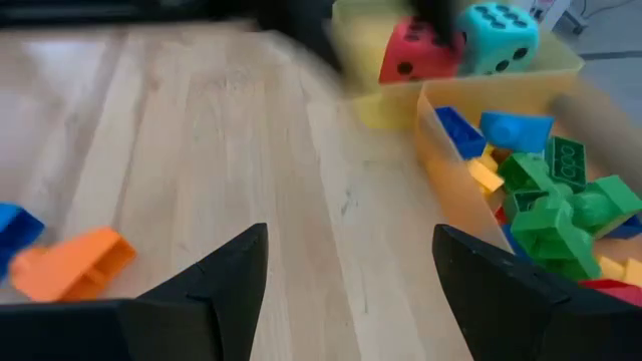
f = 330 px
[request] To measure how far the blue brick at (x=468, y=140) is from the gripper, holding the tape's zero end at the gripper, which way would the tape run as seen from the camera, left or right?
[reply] right
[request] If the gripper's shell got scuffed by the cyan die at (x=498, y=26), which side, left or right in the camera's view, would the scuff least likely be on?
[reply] left
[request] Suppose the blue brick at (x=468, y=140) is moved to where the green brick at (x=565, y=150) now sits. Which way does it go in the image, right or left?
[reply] right
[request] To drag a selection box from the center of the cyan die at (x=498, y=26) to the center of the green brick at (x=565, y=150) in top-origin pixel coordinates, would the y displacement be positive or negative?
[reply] positive
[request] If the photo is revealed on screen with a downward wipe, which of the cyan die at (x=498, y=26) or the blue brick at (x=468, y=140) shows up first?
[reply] the cyan die
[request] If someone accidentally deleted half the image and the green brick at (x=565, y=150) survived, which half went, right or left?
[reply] left
